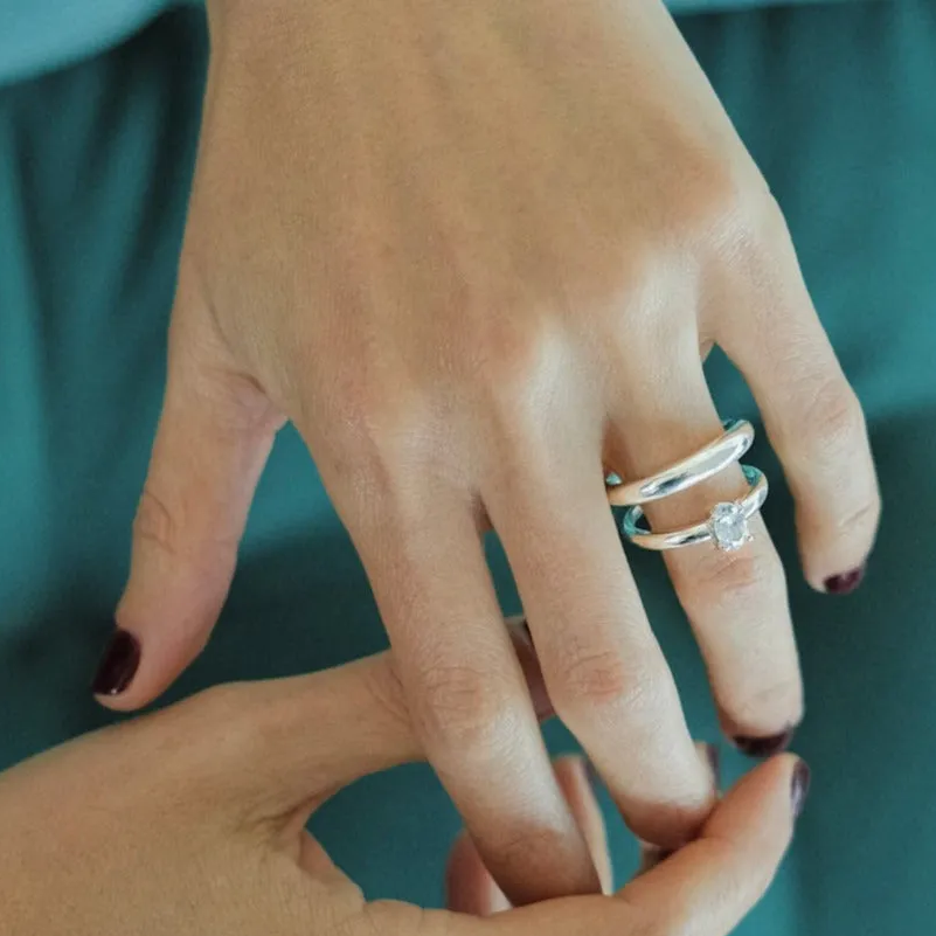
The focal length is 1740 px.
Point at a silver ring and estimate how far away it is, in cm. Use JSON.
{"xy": [708, 529], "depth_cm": 24.8}
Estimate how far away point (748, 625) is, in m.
0.255
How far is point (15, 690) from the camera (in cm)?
28.4
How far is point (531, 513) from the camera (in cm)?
24.3
